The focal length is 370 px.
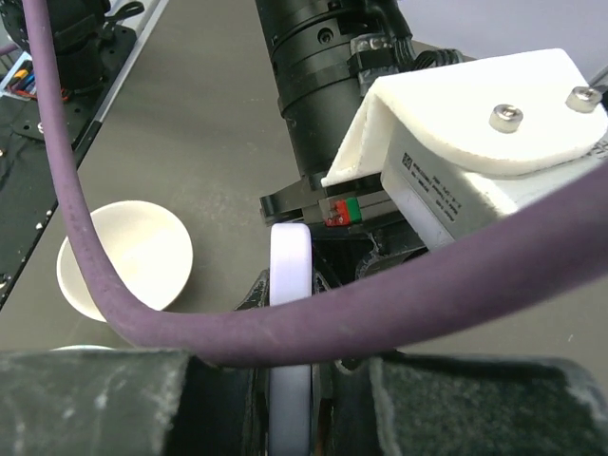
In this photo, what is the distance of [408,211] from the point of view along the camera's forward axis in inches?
3.55

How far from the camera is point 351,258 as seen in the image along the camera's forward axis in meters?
0.17

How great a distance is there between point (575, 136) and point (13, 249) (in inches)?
18.41

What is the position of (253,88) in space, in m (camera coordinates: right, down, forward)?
(-0.070, -0.195, 0.509)

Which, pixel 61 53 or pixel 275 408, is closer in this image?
pixel 275 408

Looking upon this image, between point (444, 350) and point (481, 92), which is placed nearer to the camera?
point (481, 92)

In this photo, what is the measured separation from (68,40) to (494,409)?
0.47 metres

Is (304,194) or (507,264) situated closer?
(507,264)

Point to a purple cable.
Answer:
(285, 322)

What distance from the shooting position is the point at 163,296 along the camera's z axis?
33.3 centimetres

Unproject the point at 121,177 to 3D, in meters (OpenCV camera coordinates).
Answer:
(-0.212, -0.063, 0.430)

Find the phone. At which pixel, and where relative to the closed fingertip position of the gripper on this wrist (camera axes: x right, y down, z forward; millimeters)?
(290,275), offset (0, -8, -44)

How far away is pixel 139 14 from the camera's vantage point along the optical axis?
20.66 inches

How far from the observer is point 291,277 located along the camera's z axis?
0.10 metres

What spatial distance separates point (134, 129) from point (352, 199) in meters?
0.42

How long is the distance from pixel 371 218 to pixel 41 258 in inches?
15.58

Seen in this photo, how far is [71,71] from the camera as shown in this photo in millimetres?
422

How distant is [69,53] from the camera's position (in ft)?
1.32

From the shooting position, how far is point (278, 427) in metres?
0.09
